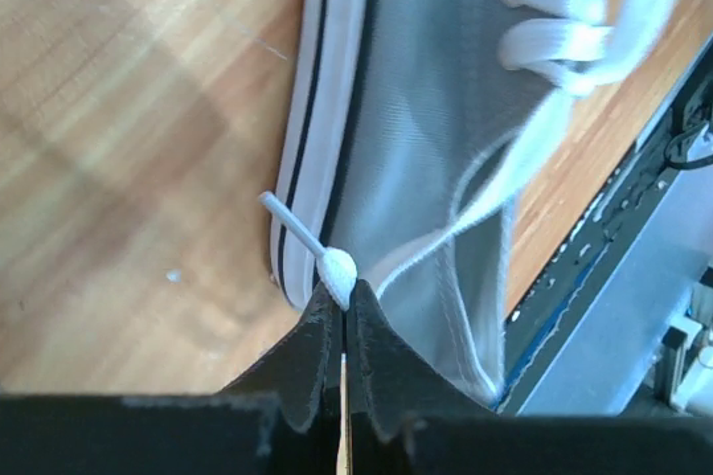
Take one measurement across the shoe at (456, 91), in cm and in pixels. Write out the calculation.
Physical size ≈ 7.7 cm
Edge pixels: (305, 24), (562, 138)
Size in the image = sqrt((562 - 305)^2 + (138 - 24)^2) = 281 px
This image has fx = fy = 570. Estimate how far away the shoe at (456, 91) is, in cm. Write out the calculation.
Distance = focal length * physical size / size in the image = 570 * 7.7 / 281 = 15.6 cm
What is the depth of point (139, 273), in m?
0.164
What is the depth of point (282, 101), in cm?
17.4
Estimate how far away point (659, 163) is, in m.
0.463
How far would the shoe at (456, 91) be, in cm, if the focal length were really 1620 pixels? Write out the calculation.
Distance = focal length * physical size / size in the image = 1620 * 7.7 / 281 = 44.4 cm
